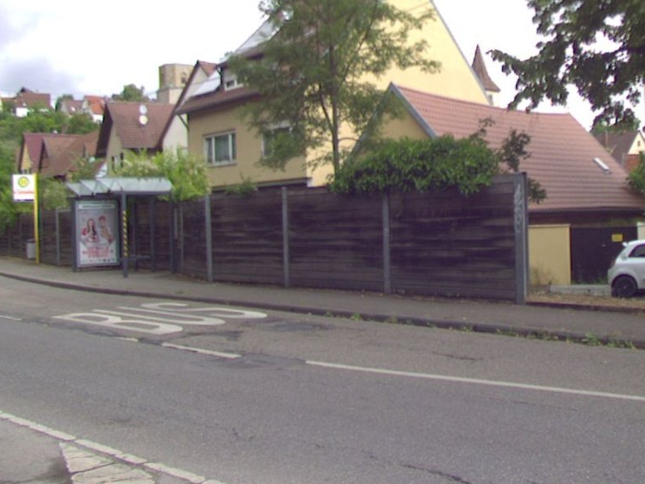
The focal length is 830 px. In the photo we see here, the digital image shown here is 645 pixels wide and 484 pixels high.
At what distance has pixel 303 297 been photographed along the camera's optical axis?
15817mm

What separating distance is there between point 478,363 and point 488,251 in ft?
15.6

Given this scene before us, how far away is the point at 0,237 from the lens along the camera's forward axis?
41.0m

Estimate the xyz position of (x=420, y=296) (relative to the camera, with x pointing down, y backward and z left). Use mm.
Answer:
(943, -14764, -1777)

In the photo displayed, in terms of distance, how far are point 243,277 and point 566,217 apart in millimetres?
14864

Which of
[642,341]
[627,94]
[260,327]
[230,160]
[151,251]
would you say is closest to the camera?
[642,341]

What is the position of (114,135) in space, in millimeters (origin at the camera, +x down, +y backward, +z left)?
(-7491, -61084, 15003)

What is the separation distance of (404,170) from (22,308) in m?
8.77

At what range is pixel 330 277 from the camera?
16593 millimetres

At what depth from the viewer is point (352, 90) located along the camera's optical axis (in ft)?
58.1

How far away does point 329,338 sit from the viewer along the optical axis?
449 inches

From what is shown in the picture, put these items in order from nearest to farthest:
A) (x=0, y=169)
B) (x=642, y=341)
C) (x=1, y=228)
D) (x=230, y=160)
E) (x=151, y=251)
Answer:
(x=642, y=341) < (x=151, y=251) < (x=230, y=160) < (x=1, y=228) < (x=0, y=169)

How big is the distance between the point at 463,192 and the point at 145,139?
46877 millimetres

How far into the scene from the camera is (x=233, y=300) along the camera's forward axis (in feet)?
51.7

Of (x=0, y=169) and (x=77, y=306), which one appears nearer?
(x=77, y=306)

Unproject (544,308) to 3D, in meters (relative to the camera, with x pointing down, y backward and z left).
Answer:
(1.00, -12.63, -3.42)

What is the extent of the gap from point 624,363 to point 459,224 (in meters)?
5.70

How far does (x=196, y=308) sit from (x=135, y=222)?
11.4 m

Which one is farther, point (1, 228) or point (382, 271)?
point (1, 228)

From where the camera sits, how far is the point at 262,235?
18.3 meters

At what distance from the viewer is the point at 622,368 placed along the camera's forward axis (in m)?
8.37

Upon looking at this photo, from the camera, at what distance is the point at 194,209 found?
69.6 ft

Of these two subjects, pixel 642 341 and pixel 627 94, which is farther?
pixel 627 94
